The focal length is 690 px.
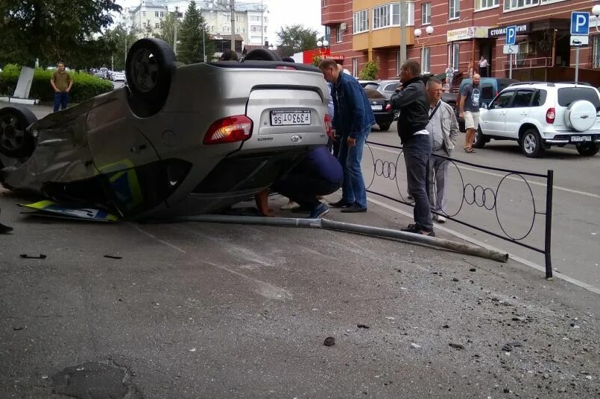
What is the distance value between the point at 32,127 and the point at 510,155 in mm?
12669

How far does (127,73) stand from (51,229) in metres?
1.74

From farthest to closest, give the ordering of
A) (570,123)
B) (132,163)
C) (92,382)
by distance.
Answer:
(570,123), (132,163), (92,382)

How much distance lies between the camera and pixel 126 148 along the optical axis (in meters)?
6.55

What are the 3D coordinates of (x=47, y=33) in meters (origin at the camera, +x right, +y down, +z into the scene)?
(-11.18, -7.37, 30.22)

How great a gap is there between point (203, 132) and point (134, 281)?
4.59ft

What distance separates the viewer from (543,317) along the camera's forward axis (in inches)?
199

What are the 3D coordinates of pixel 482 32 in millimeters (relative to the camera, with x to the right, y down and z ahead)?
(10375, -9506, 38673)

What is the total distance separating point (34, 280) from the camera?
17.1 feet

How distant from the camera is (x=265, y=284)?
538 cm

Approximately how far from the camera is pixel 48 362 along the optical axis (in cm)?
388

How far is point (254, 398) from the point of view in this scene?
3613 mm

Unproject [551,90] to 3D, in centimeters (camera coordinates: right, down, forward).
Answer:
(624, -270, 1689)

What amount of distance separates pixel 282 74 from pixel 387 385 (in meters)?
3.28

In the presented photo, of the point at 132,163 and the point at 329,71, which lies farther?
the point at 329,71

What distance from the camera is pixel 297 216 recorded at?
7.90 meters

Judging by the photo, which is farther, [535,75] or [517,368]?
[535,75]

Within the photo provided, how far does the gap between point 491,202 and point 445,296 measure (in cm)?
492

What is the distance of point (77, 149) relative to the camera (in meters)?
7.15

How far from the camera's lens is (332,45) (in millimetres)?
63882

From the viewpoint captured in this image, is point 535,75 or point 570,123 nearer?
point 570,123

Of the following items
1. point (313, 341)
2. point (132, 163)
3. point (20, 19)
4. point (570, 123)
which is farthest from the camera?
point (20, 19)

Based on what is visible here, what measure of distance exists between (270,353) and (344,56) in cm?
5798
